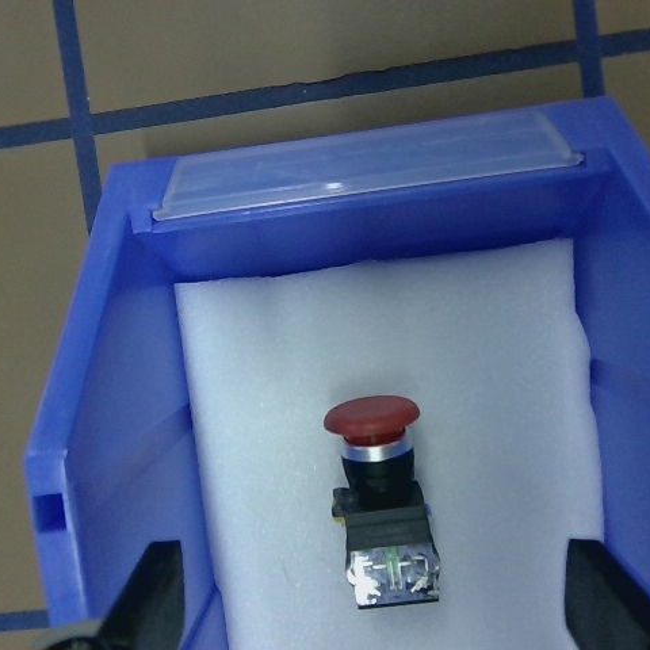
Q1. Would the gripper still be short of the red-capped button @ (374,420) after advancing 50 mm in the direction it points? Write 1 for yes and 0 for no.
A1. 1

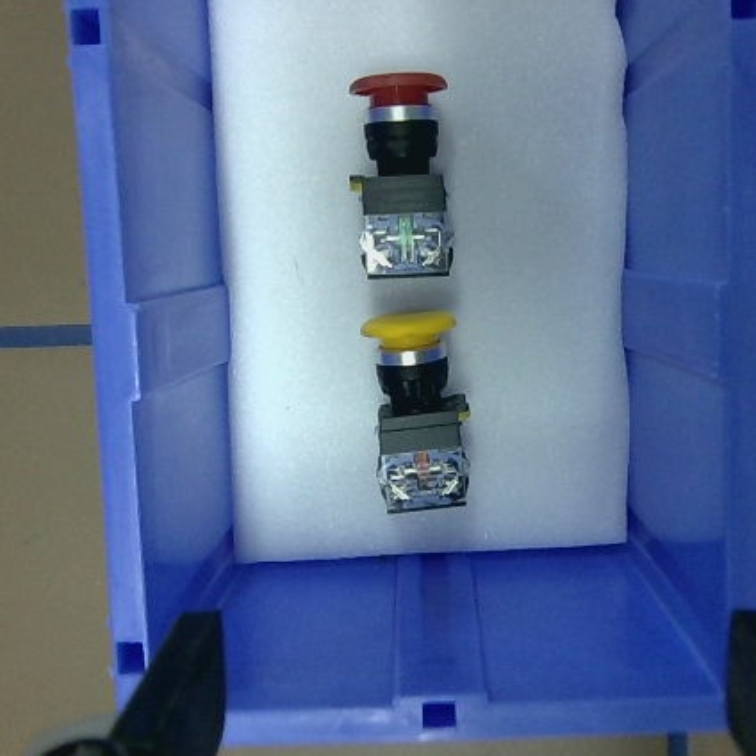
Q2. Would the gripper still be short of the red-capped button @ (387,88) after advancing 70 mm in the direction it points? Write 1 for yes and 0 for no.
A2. 1

